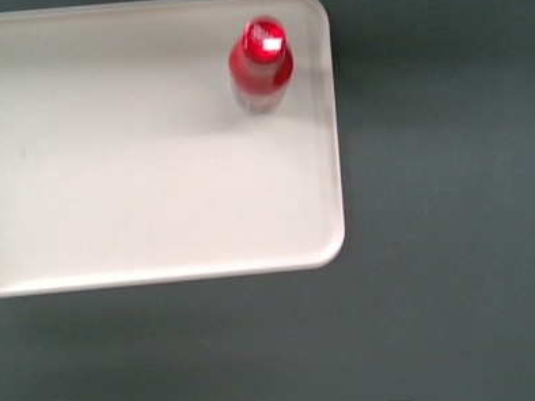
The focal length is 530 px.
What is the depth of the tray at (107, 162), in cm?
50.3
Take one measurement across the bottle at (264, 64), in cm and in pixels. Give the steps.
True size ≈ 4.6 cm
Opposite edges: (230, 64), (292, 64)
Size in pixels = 292 - 230 = 62 px
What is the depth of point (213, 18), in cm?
49.4
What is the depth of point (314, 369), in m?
0.536
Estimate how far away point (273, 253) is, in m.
0.520
